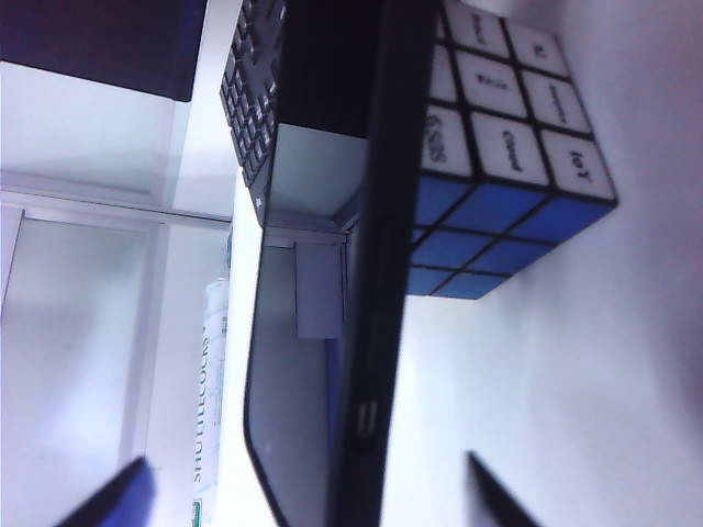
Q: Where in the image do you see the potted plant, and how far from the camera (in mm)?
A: Not visible
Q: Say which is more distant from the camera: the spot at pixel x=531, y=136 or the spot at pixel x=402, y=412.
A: spot at pixel x=402, y=412
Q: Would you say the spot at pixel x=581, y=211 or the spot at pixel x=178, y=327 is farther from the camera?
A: spot at pixel x=178, y=327
